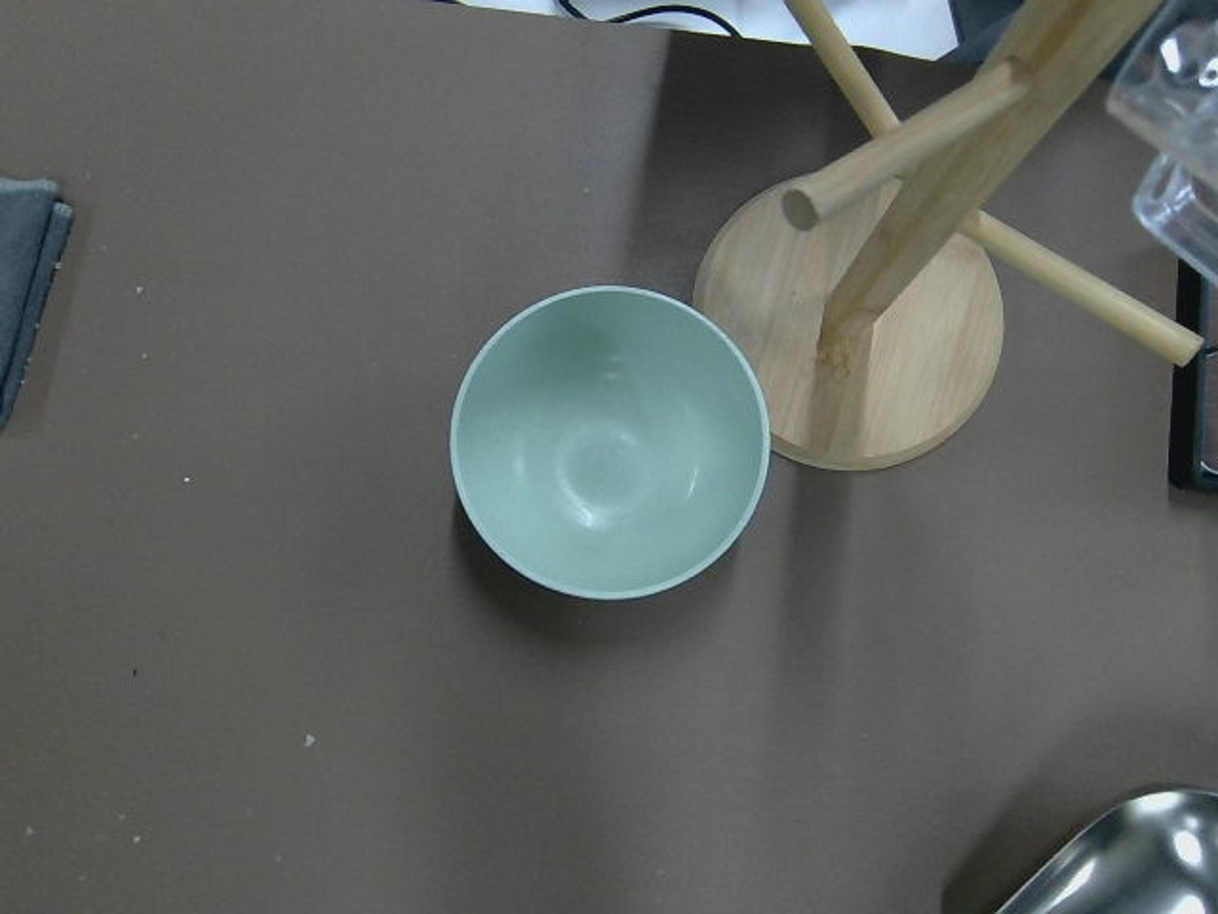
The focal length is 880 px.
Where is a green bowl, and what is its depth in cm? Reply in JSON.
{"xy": [611, 442], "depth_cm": 41.8}
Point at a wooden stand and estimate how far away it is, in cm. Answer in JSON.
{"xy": [844, 280], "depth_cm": 38.3}
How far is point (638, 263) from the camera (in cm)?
44.4
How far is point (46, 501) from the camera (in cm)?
42.7
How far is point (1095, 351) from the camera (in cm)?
43.4
